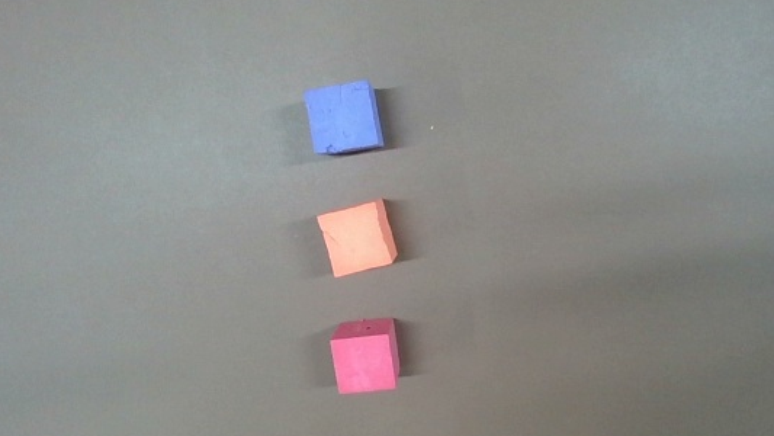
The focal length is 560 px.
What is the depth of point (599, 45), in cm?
56.2
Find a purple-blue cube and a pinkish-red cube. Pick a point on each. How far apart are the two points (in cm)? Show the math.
Purple-blue cube: at (341, 111), depth ≈ 52.3 cm
Pinkish-red cube: at (363, 345), depth ≈ 56.8 cm
Offset in the image plane ≈ 22.3 cm
Depth offset = 56.8 - 52.3 = 4.5 cm
Distance = √(offset in the image plane² + depth offset²) = √(22.3² + 4.5²) = 22.7 cm
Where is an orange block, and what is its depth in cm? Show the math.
Location: (357, 231)
Edges: (326, 247), (389, 230)
Apparent span = √((389 - 326)² + (247 - 230)²) = 65 px
Actual span ≈ 6.3 cm
Depth = focal length × actual span / apparent span = 560 × 6.3 / 65 = 54.3 cm
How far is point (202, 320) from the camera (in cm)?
62.4
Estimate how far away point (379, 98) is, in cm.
57.5
